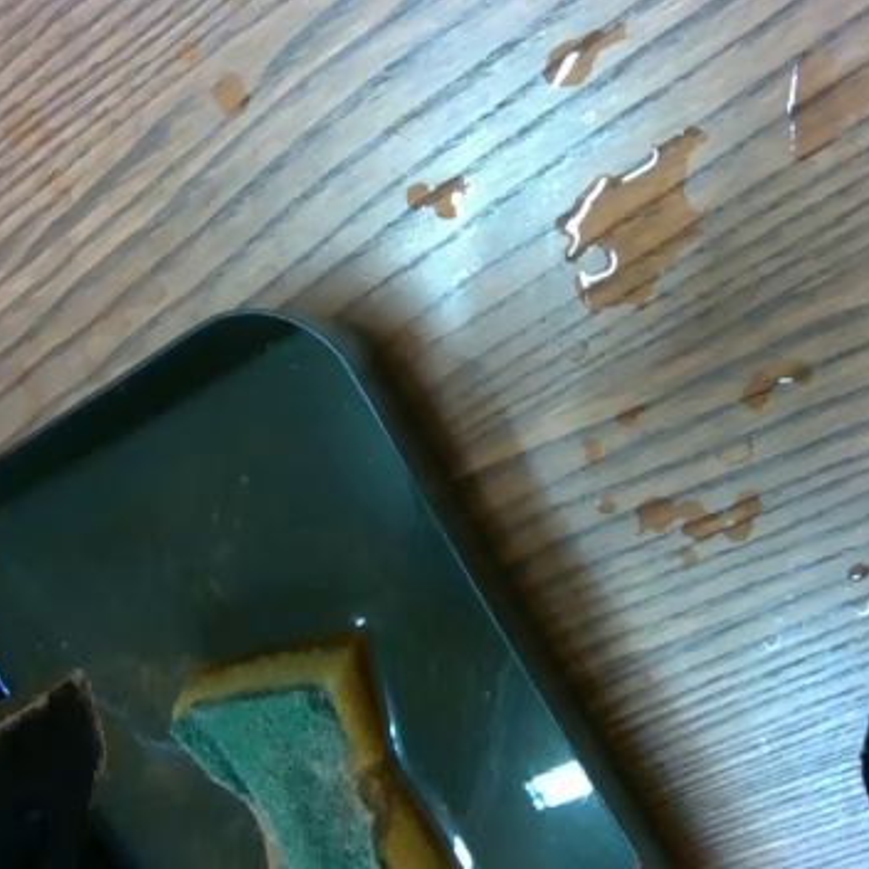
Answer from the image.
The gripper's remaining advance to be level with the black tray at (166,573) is 12.7 cm.
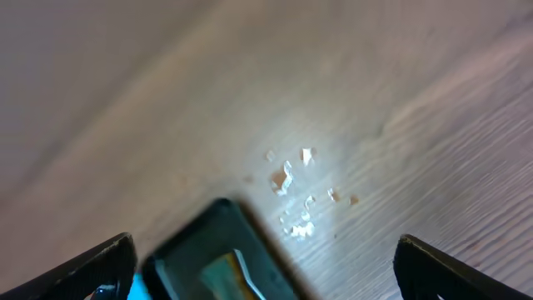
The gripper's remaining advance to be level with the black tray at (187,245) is 25.8 cm.
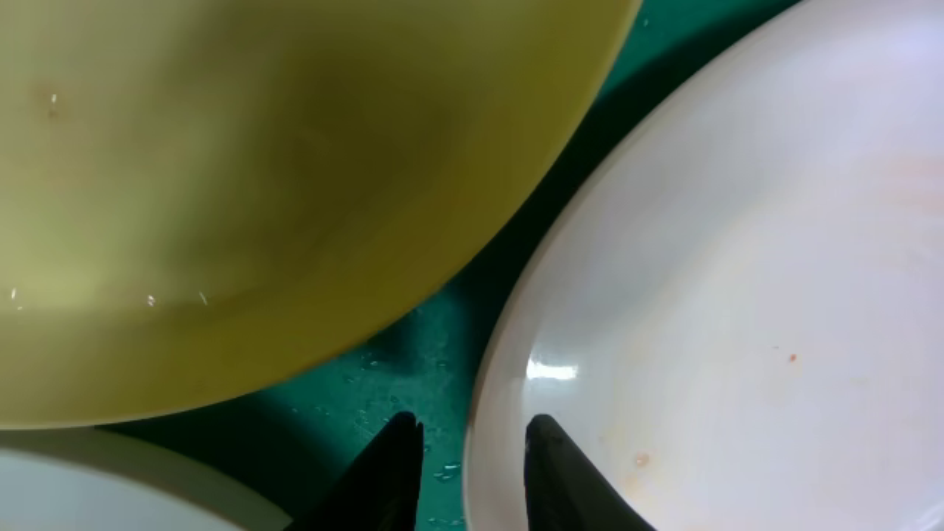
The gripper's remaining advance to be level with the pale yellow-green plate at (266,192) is 1.6 cm.
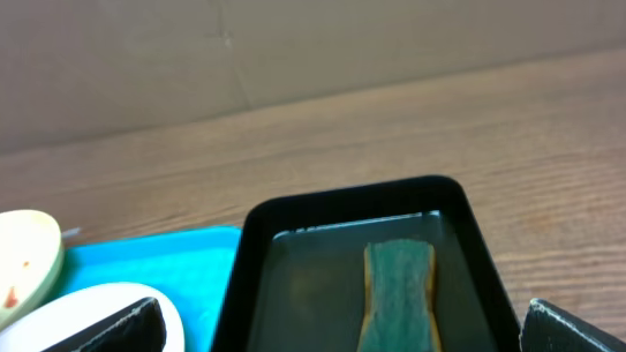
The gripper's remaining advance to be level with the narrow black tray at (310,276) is 17.9 cm.
